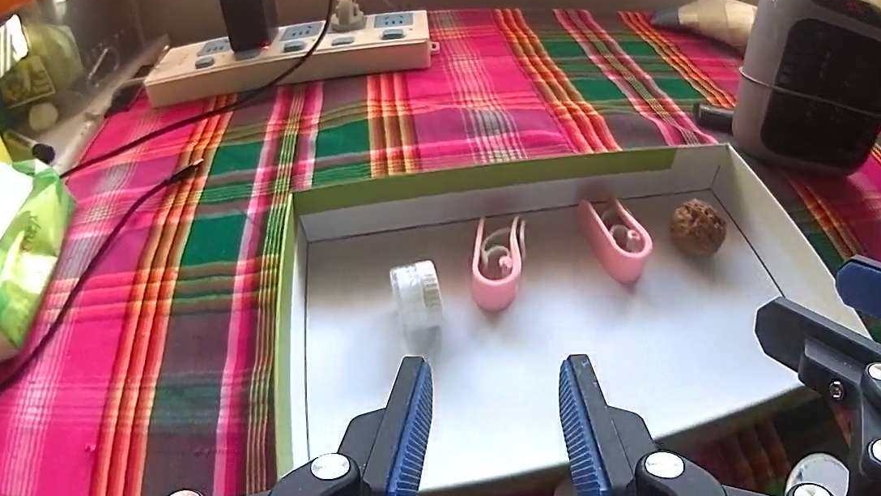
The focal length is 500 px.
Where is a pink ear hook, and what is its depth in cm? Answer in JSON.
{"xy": [621, 242], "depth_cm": 24.6}
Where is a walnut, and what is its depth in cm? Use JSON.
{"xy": [697, 228], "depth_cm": 23.4}
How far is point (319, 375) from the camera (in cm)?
19.4
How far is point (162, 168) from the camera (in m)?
0.291
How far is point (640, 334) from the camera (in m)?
0.215
